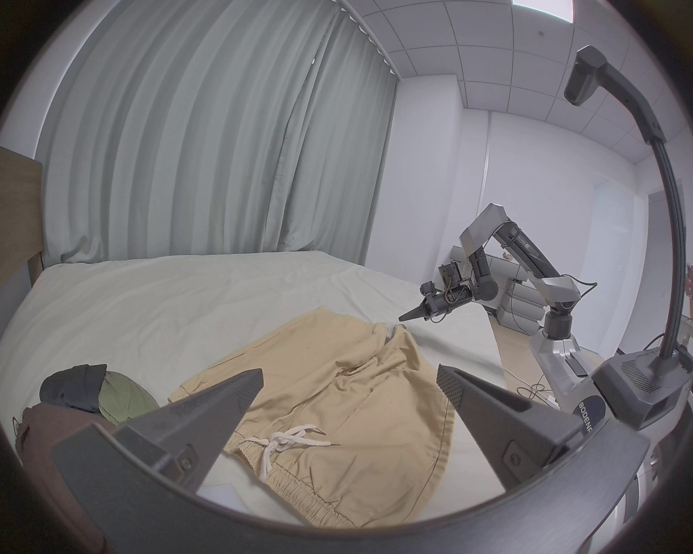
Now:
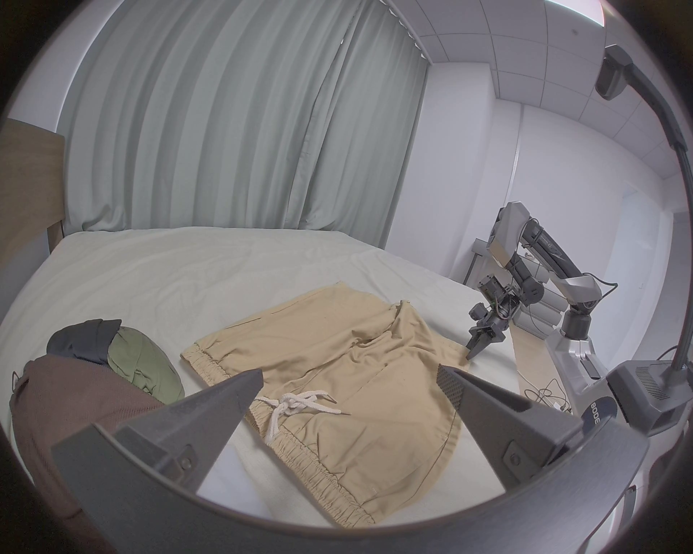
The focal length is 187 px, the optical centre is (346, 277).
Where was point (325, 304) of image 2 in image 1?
[307, 333]
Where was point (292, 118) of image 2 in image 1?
[265, 141]
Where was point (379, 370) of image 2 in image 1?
[366, 396]
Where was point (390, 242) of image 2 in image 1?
[369, 257]
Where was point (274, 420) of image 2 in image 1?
[266, 458]
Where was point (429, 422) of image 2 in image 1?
[419, 442]
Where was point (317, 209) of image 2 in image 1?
[295, 230]
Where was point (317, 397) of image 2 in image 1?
[306, 431]
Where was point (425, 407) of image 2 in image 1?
[413, 428]
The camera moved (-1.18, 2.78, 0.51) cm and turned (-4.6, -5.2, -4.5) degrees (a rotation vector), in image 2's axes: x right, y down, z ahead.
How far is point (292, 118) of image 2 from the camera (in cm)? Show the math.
Same point in image 1: (265, 141)
Lens distortion: too large to triangulate
Estimated depth ≈ 95.8 cm
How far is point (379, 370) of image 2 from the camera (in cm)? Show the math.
Same point in image 1: (366, 396)
Lens distortion: too large to triangulate
Estimated depth ≈ 30.7 cm
